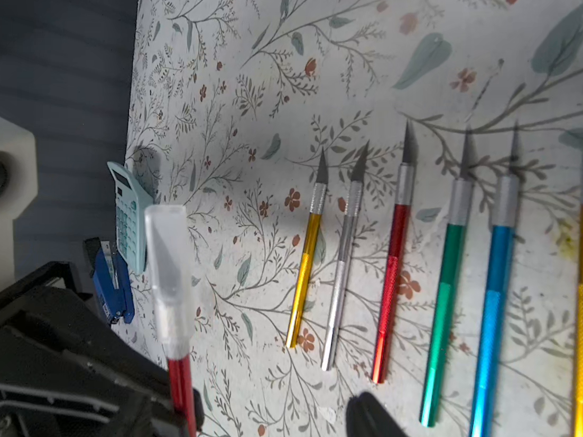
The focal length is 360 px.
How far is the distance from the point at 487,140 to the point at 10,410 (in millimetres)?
216

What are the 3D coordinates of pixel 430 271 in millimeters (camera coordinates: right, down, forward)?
(70, 25, 192)

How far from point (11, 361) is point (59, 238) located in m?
0.579

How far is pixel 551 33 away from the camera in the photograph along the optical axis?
0.158m

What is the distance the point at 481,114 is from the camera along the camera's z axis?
0.177 metres

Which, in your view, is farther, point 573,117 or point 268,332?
point 268,332

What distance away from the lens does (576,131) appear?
151 millimetres

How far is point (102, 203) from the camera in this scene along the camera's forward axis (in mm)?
631

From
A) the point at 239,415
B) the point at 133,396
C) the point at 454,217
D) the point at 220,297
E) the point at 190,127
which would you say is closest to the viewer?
the point at 133,396

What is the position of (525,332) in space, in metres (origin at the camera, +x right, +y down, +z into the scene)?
(0.096, 0.044, 0.161)

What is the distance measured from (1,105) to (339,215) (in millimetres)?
600

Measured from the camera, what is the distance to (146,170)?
1.694ft

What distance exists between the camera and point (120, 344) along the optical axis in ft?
0.441

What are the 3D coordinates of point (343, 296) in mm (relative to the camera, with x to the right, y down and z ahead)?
(31, 45, 229)

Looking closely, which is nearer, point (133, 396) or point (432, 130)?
point (133, 396)

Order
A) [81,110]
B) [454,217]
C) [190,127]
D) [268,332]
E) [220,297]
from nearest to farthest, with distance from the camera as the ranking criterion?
[454,217] → [268,332] → [220,297] → [190,127] → [81,110]

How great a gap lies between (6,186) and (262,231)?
0.655 feet

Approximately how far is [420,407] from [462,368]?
32mm

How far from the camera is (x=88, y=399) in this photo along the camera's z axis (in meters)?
0.111

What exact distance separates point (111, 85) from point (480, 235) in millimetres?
656

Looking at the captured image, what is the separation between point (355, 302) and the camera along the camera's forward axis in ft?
0.737

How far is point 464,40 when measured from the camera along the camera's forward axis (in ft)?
0.601

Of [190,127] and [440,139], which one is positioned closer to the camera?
[440,139]
